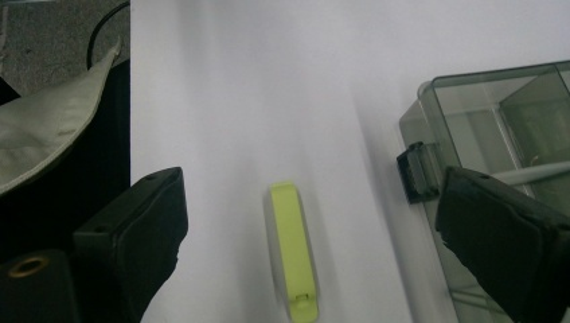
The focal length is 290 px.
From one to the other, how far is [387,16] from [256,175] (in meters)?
0.140

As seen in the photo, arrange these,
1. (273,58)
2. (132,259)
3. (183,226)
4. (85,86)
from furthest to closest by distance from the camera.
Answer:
1. (85,86)
2. (273,58)
3. (183,226)
4. (132,259)

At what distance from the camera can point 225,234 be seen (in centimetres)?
15.1

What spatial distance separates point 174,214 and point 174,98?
10.5cm

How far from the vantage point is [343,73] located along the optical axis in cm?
18.2

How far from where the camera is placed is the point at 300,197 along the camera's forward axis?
0.158 meters

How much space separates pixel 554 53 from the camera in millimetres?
192

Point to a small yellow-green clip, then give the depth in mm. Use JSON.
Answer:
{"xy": [293, 257], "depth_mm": 139}

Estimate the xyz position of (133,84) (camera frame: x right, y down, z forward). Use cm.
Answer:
(-9.1, -4.6, 17.5)

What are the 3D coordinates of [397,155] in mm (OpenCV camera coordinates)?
(64, -3, 167)

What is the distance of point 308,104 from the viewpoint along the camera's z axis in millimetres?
174

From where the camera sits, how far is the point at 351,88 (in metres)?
0.179

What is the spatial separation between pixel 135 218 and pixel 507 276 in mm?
85

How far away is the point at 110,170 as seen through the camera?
0.844 feet

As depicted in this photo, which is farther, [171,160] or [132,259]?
[171,160]

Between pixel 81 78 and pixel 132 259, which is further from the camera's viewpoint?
pixel 81 78

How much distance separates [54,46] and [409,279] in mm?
1205

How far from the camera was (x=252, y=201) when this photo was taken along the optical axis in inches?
6.14
